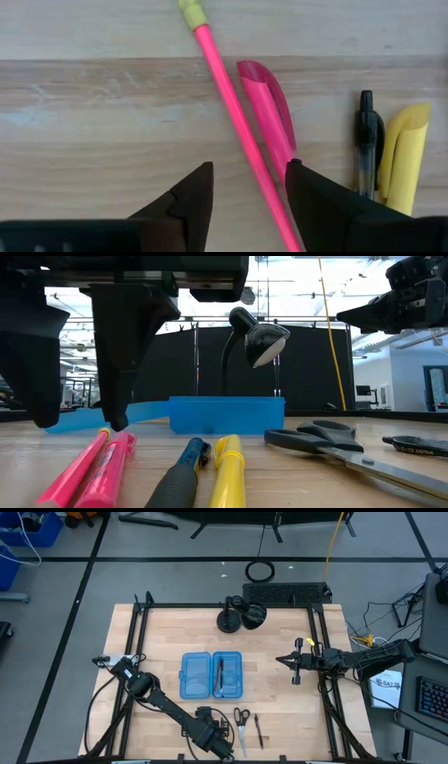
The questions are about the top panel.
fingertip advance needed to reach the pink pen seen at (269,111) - 0.9 inches
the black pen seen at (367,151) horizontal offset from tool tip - 2.7 inches to the right
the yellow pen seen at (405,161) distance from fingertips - 3.5 inches
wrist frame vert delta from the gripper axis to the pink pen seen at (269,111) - 0.9 inches up
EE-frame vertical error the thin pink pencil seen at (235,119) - 0.6 inches up
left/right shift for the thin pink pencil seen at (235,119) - 0.2 inches to the left
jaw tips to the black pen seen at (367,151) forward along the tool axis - 0.7 inches
